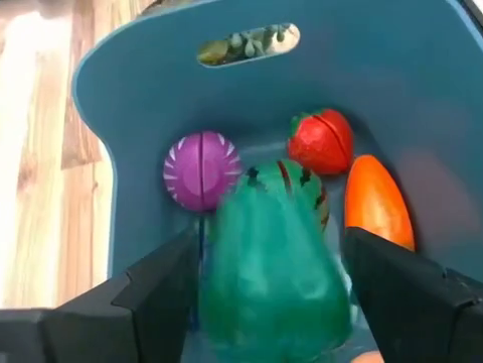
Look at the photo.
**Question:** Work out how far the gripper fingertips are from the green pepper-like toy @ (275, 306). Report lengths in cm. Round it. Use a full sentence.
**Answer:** The straight-line distance between the gripper tips and the green pepper-like toy @ (275, 306) is 4 cm.

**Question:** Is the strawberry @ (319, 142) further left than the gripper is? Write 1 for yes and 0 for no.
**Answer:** 0

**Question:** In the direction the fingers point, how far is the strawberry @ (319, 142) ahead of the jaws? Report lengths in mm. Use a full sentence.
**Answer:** For the fingertips to be even with the strawberry @ (319, 142), the arm must advance 110 mm.

